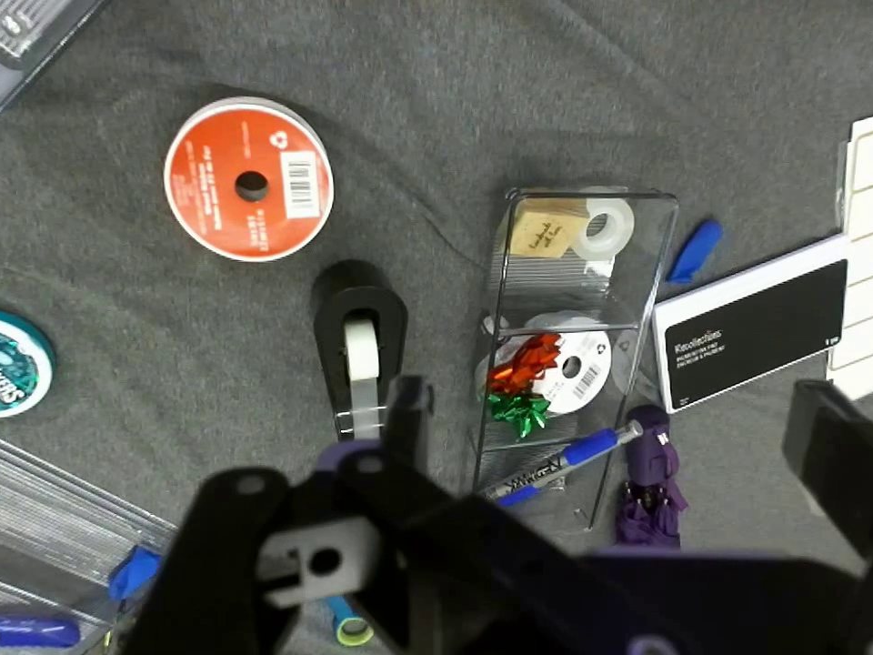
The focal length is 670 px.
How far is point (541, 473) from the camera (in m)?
0.616
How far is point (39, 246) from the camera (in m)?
0.425
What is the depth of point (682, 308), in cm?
59.5
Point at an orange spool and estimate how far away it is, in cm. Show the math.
Location: (227, 209)
Edges: (202, 245), (296, 115)
Size in pixels = sqrt((296 - 202)**2 + (245 - 115)**2) = 160 px
Physical size ~ 10.2 cm
Distance = focal length * physical size / size in pixels = 670 * 10.2 / 160 = 42.7 cm
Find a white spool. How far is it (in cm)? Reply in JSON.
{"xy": [587, 387], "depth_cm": 57.1}
